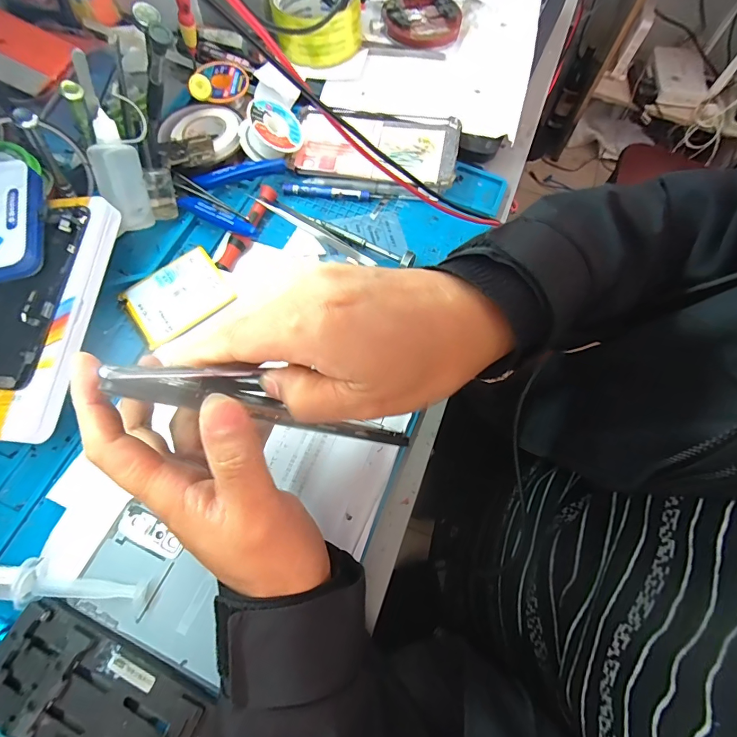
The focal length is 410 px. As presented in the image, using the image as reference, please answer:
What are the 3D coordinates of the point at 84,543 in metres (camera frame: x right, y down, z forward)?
(-0.191, 0.117, 0.274)

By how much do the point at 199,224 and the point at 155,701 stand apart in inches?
14.14

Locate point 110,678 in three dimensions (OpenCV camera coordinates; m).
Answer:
(-0.153, 0.183, 0.241)

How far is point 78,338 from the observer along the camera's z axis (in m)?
0.289

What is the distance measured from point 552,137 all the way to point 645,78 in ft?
0.969

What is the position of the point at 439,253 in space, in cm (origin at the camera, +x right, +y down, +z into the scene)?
(6.7, -10.8, 38.3)

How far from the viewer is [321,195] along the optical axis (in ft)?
1.300

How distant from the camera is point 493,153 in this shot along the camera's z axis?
0.409 m

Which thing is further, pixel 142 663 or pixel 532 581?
pixel 532 581

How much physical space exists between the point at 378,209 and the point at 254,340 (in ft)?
0.902

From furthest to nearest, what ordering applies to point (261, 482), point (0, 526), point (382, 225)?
point (382, 225) > point (0, 526) > point (261, 482)

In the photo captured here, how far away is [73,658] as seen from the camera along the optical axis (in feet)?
0.783

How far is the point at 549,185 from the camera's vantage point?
1449 millimetres

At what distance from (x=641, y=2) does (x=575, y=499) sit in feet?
5.102

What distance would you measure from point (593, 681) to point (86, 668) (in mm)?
288

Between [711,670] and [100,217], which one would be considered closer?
[711,670]

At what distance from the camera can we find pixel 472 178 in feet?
1.374

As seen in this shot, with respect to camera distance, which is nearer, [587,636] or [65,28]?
[587,636]

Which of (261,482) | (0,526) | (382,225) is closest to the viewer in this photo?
(261,482)

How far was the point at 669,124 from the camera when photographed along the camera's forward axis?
1300mm

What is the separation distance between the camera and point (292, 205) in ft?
1.290

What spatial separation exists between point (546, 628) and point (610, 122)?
1.723m

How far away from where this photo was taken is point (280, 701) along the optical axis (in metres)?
0.181
